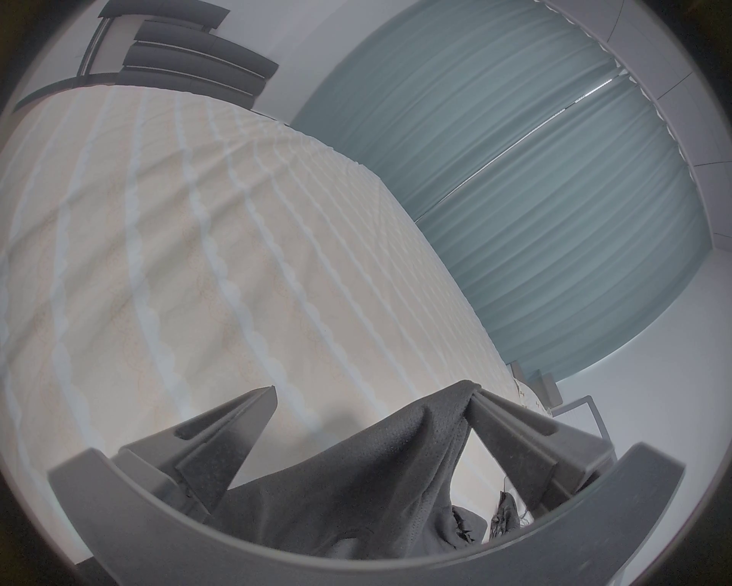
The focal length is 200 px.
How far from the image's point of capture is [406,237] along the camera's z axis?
730mm

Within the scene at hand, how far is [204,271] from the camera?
14.8 cm

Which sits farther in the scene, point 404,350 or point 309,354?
point 404,350

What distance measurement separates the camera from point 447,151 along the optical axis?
110.5cm

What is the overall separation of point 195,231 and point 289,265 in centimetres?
11.2

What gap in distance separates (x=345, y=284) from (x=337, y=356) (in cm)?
11.8

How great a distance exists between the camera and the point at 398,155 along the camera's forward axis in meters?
1.263

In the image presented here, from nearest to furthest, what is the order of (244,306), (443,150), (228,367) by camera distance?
(228,367)
(244,306)
(443,150)

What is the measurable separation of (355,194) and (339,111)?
150.2 cm

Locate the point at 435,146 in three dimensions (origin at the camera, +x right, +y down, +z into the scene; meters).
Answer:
(0.484, -1.010, 1.128)

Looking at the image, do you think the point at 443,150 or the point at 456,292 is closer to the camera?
the point at 456,292

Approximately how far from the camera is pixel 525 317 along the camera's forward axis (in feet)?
3.805

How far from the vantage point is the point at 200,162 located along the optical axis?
189mm

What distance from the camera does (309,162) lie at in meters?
0.463

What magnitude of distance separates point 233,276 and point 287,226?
12.5 centimetres

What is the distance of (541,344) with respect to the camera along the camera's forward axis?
3.770 ft

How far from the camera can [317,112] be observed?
4.663 ft

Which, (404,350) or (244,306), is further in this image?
(404,350)

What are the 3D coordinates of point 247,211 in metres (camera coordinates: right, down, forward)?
(-0.151, -0.104, 0.221)

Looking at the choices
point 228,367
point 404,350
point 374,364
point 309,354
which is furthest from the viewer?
point 404,350

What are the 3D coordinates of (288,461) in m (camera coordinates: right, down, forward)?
(-0.060, 0.132, 0.119)

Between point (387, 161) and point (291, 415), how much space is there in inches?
63.37

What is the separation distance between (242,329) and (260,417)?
100 millimetres
